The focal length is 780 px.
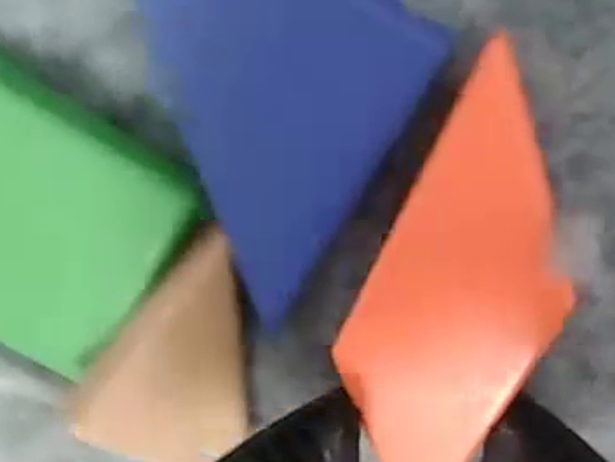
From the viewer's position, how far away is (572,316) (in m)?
0.107

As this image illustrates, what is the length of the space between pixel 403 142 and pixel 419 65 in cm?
1.4

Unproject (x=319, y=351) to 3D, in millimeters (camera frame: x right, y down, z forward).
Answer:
(2, 19, 123)

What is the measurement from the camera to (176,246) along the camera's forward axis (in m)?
0.117

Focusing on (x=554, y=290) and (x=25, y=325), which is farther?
(x=25, y=325)

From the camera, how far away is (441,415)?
11.1 centimetres

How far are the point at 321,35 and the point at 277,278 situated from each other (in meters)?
0.034

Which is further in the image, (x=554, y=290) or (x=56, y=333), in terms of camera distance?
(x=56, y=333)

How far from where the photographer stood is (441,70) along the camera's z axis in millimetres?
100

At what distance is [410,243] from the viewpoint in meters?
0.104

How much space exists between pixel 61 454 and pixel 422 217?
0.234ft

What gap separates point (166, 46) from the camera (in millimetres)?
103

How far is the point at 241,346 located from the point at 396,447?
2.8 cm

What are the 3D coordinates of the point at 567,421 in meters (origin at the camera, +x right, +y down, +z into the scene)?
(0.039, 0.028, 0.112)

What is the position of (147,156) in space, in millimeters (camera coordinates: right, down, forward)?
(-22, -10, 113)

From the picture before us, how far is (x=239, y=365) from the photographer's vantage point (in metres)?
0.122

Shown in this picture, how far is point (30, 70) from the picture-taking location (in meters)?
0.110

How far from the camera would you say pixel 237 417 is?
4.87 inches

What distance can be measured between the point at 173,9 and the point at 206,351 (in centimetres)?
4.8
